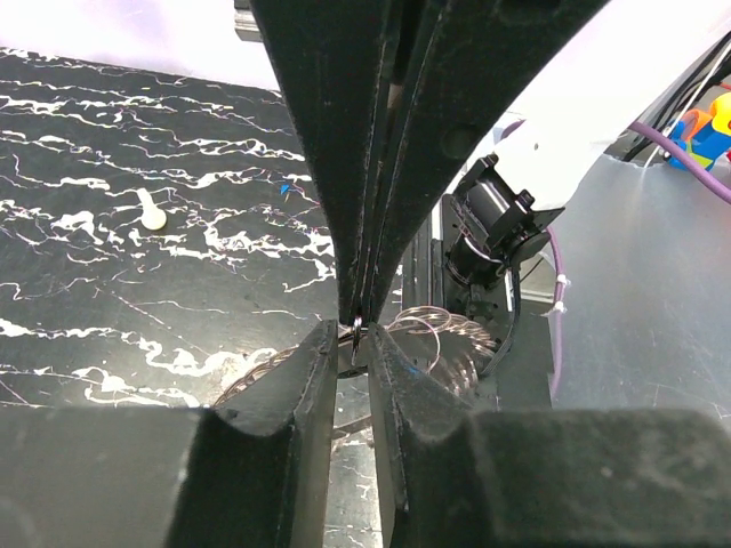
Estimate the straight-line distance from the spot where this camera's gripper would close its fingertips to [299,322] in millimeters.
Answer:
298

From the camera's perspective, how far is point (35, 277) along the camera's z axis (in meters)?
0.427

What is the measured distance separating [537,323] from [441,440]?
1.563ft

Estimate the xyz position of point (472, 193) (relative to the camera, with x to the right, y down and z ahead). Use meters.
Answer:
(0.101, -0.074, 0.392)

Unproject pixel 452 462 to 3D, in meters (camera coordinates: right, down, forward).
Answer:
(0.008, 0.016, 0.039)

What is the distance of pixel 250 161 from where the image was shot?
54.1 centimetres

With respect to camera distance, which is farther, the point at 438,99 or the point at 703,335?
the point at 703,335

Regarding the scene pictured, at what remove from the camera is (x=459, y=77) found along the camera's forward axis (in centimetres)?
7.4

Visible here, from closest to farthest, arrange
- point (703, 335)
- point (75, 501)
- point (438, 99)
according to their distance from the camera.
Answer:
point (75, 501) < point (438, 99) < point (703, 335)

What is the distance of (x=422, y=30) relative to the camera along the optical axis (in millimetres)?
67

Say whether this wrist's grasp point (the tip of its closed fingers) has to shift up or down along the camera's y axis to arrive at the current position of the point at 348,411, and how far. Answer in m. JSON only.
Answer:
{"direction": "down", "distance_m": 0.103}

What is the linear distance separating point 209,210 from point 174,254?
0.065m

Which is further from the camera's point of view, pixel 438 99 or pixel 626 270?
pixel 626 270

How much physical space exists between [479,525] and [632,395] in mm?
511

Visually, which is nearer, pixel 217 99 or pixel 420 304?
pixel 420 304

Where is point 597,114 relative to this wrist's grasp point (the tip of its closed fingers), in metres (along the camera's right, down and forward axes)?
(0.168, -0.131, 0.157)

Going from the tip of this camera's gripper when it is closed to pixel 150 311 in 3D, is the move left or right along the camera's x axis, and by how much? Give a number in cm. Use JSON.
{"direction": "left", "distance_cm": 19.6}

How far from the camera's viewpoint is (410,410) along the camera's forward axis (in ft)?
0.248

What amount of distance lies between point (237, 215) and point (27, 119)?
11.29 inches

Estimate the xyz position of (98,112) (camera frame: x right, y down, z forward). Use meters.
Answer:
(-0.320, -0.205, 0.548)

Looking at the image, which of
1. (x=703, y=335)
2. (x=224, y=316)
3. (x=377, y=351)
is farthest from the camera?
(x=703, y=335)

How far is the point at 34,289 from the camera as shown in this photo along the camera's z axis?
42.1 centimetres

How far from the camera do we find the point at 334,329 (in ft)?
0.438

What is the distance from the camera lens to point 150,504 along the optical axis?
2.9 centimetres

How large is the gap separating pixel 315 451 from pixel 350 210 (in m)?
0.055

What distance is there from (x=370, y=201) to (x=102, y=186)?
1.601ft

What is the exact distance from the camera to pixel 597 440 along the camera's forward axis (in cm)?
3.2
